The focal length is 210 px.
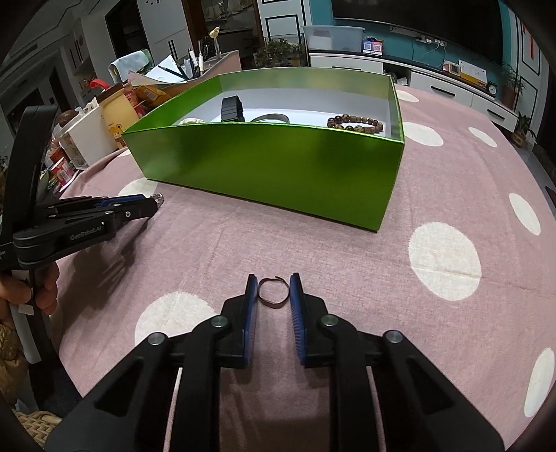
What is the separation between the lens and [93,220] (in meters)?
0.10

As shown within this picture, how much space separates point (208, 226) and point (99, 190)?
0.828 ft

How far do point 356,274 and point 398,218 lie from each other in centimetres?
6.4

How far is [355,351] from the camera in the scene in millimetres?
58

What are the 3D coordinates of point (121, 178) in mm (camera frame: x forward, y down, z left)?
(260, -72, 235)

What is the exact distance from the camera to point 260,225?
16.6 cm

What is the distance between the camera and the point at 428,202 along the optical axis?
15.5cm

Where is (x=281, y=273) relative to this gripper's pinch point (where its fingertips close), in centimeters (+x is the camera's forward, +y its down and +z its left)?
(0.9, -0.6, -0.3)

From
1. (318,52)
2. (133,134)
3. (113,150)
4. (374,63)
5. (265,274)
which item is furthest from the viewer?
(318,52)

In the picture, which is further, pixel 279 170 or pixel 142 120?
pixel 142 120

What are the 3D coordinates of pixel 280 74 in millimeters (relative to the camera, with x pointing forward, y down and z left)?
(257, -222, -8)

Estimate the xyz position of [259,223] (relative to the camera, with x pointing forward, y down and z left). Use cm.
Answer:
(16.7, -0.2, 1.2)

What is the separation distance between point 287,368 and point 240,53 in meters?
3.96

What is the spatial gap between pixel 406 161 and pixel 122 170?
40.5 cm

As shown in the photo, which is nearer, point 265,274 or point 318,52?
point 265,274

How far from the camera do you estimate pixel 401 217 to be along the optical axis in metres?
0.15

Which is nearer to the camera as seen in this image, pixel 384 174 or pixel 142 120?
pixel 384 174

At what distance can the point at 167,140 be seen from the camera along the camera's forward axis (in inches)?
6.37

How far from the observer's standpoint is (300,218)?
0.540ft

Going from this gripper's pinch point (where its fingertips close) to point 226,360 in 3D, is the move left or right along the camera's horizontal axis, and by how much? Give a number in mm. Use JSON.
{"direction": "left", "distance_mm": 18}

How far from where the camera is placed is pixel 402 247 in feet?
0.44

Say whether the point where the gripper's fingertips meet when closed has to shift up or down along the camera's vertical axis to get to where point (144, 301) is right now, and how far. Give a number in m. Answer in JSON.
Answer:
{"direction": "down", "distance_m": 0.021}

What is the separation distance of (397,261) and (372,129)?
0.18 m

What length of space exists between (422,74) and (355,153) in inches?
72.69

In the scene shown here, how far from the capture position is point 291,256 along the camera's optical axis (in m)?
0.14

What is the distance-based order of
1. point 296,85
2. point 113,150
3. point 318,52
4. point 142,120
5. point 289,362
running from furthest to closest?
point 318,52, point 113,150, point 296,85, point 142,120, point 289,362

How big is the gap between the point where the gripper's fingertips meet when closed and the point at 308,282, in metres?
0.02
